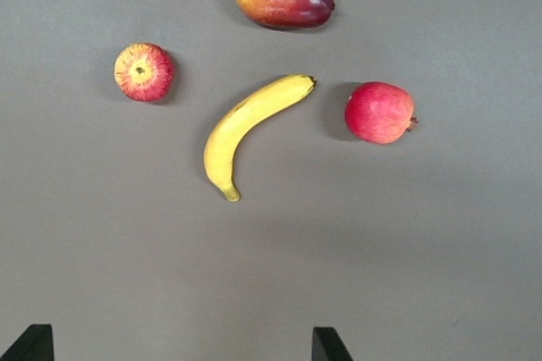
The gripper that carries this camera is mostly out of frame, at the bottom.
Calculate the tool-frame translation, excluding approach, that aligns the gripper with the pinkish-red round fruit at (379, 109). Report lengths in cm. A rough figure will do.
right: 21 and up: 12
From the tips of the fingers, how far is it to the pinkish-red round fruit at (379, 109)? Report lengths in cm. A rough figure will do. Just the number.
43
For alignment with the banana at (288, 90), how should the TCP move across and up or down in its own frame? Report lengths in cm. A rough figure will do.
right: 11 and up: 14
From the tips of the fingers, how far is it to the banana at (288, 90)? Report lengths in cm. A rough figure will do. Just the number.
44
